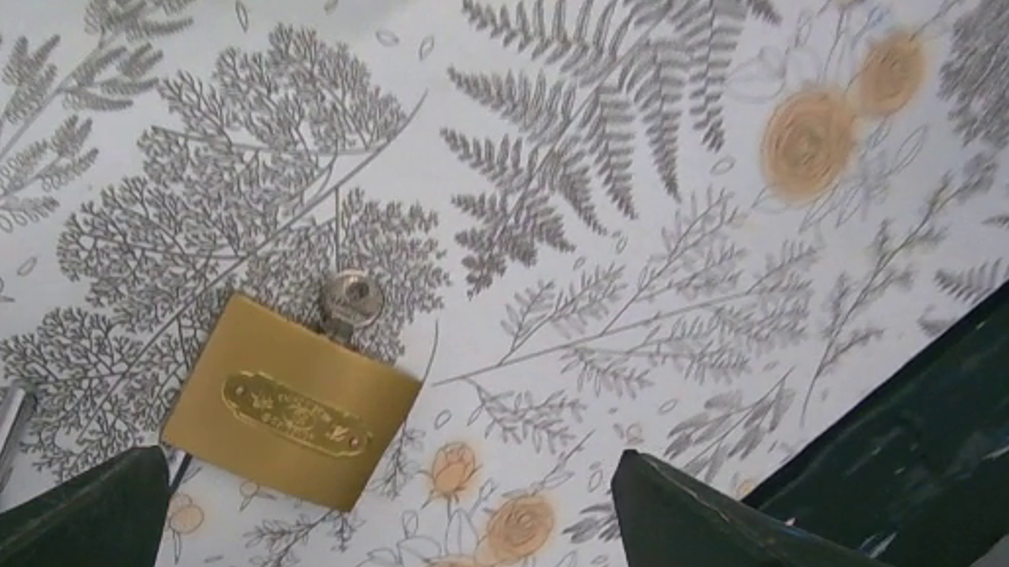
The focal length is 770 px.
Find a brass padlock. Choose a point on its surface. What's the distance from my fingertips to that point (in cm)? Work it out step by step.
Where the fingertips would meet: pixel (391, 469), depth ≈ 14.9 cm
Brass padlock: pixel (281, 407), depth ≈ 23.1 cm
Ahead = object depth − fingertip depth = 23.1 − 14.9 = 8.2 cm
Right of the fingertips ≈ -3.4 cm
Down from the fingertips ≈ -0.9 cm
Distance = √(ahead² + right² + down²) = √(8.2² + (-3.4)² + (-0.9)²) = 8.9 cm
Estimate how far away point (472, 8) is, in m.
0.23
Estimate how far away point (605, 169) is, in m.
0.26
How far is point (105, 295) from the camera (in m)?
0.22
